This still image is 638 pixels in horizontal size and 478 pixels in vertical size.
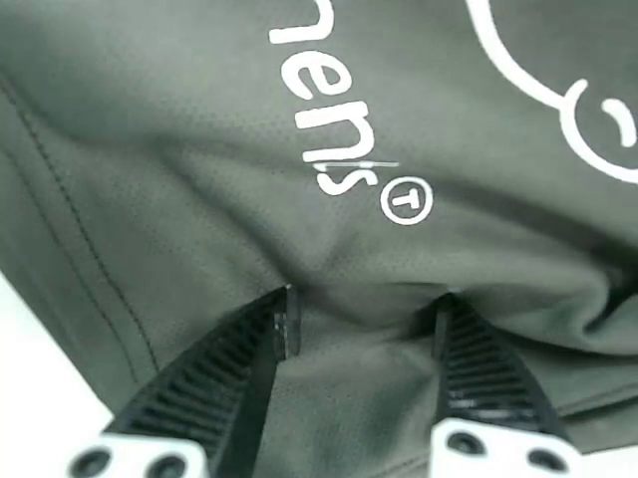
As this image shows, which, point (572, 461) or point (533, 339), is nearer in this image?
point (572, 461)

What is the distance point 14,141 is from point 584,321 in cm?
15.4

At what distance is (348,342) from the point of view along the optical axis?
0.133m

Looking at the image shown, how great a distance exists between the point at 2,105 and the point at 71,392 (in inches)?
3.19

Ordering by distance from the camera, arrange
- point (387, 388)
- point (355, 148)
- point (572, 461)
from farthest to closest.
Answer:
point (387, 388) > point (355, 148) > point (572, 461)

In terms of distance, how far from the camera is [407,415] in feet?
0.431

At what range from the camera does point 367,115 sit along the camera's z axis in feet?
0.319

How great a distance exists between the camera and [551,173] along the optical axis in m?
0.102

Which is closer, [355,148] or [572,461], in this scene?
[572,461]

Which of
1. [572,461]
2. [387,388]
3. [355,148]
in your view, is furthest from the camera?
[387,388]

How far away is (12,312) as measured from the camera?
0.123m

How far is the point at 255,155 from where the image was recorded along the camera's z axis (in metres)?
0.102

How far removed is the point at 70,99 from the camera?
0.099m

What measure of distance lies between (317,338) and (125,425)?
2.42 inches

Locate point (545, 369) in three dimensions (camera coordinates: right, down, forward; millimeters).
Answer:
(68, 39, 136)

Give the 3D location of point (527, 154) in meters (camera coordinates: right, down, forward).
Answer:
(0.047, -0.019, 0.101)

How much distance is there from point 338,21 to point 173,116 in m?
0.039

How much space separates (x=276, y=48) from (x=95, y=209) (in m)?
0.062

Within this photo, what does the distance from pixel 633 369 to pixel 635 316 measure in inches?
0.78

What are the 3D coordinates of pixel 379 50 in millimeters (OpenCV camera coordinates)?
(12, -39, 93)

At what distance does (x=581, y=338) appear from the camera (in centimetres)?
12.5

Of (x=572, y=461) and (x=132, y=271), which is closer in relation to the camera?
(x=572, y=461)

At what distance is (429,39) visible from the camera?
92 mm
